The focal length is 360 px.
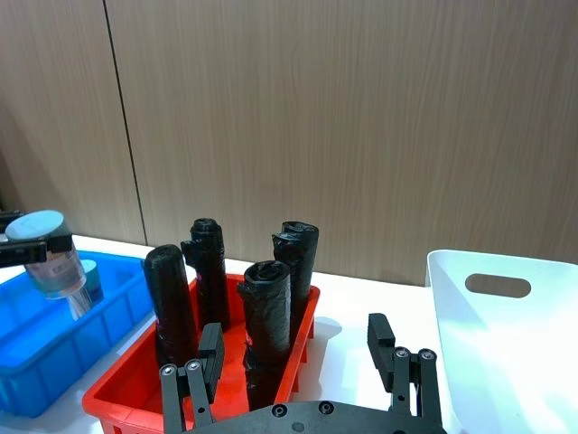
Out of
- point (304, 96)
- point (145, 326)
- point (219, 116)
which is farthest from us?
point (219, 116)

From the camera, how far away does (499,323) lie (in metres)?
0.488

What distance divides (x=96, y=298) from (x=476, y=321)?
54.0 cm

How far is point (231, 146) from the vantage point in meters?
0.617

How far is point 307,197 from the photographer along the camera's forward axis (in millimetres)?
609

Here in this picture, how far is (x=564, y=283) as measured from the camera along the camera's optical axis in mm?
447

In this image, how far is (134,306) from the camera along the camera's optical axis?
0.501 meters

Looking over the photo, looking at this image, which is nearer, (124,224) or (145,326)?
(145,326)

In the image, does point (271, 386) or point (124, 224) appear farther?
point (124, 224)

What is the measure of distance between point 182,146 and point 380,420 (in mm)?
616

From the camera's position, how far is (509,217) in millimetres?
521

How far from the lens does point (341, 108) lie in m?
0.539

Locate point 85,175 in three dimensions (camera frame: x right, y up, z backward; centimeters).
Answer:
(-42.3, 8.7, -73.9)

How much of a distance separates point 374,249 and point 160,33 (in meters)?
0.511

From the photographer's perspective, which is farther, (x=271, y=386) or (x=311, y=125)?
(x=311, y=125)

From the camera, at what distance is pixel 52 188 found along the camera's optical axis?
30.75 inches

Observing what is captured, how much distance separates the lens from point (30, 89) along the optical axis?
704mm

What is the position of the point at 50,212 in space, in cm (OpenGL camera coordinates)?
(-25.4, 0.5, -37.8)

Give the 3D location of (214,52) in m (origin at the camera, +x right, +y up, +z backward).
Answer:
(-0.118, 0.267, -0.573)

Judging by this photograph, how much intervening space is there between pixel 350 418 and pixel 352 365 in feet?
1.202

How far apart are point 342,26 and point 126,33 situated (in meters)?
0.373

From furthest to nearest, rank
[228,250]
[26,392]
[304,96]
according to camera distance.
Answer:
[228,250] > [304,96] > [26,392]

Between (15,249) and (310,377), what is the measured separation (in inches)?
13.10
